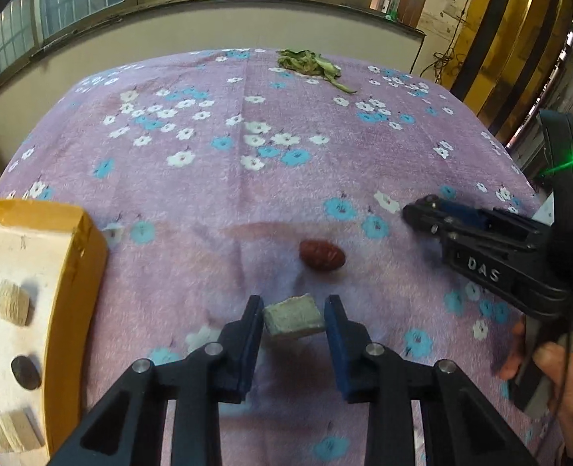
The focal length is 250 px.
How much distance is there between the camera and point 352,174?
8.21 inches

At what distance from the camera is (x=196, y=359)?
0.228 feet

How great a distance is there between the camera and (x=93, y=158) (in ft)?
0.630

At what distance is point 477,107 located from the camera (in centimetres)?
82.2

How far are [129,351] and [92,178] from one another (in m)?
0.168

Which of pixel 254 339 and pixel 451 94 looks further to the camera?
pixel 451 94

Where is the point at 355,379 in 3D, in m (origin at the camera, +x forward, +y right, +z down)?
(0.066, 0.022, 0.047)

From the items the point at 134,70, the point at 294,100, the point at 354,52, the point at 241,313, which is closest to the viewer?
the point at 241,313

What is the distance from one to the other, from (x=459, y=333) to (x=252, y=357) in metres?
0.156

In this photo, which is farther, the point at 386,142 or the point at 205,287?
the point at 386,142

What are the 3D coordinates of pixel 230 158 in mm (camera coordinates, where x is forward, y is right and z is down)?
(204, -48, -65)

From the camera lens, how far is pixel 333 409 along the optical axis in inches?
4.29

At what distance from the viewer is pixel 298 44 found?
2.797 feet

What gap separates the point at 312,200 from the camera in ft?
0.606

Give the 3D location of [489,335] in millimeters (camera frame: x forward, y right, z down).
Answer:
(139, 170, 84)

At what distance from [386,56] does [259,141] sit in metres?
1.170

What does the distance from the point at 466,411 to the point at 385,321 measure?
0.320 feet

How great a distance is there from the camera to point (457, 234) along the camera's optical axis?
0.404 ft

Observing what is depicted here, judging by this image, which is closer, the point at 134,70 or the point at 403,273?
the point at 403,273

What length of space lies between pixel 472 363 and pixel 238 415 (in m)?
0.168

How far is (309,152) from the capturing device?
0.715 feet

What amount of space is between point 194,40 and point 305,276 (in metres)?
1.113

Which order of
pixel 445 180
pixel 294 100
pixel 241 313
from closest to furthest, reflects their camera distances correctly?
1. pixel 241 313
2. pixel 445 180
3. pixel 294 100
